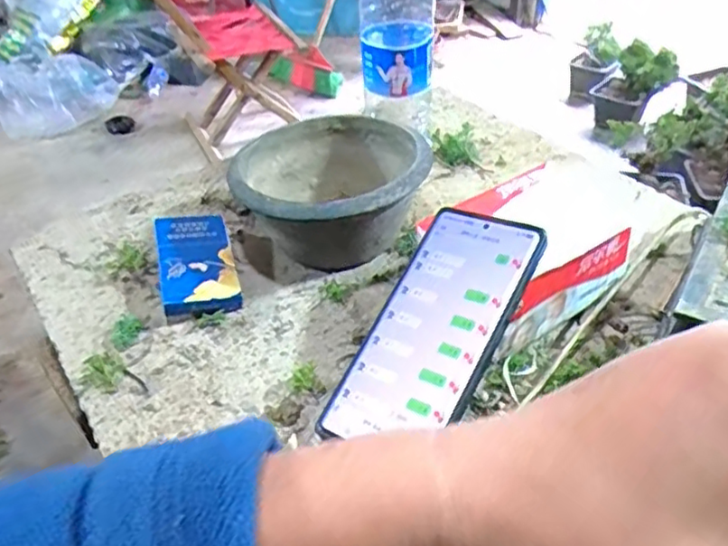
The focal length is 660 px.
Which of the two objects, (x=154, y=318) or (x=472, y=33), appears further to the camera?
(x=472, y=33)

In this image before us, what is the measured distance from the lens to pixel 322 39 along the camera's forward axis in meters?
1.86

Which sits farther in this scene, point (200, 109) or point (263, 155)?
point (200, 109)

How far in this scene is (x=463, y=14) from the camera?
2.26 meters

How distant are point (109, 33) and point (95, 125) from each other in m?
0.25

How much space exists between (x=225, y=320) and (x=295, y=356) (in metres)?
0.06

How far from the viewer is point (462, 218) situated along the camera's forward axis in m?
0.42

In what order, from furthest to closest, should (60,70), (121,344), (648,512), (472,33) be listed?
(472,33)
(60,70)
(121,344)
(648,512)

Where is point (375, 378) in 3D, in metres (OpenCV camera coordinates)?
(0.007, 0.062, 0.390)

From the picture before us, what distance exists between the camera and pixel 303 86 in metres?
1.97

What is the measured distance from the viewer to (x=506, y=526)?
0.16 metres

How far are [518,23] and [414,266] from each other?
2162 millimetres

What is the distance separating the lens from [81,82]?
1.78 m

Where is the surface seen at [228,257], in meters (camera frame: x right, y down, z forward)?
(-0.105, -0.012, 0.509)

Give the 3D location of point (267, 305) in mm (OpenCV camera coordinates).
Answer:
(-71, 24, 487)

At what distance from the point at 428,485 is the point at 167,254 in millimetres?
378

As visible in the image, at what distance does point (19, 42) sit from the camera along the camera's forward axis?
1.68 meters

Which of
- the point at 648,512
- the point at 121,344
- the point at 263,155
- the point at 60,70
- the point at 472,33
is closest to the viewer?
the point at 648,512

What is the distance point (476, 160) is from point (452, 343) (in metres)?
0.29

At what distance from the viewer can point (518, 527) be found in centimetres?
16.1

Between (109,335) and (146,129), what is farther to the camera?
(146,129)

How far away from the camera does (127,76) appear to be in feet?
6.30

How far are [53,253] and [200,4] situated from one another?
5.662 feet
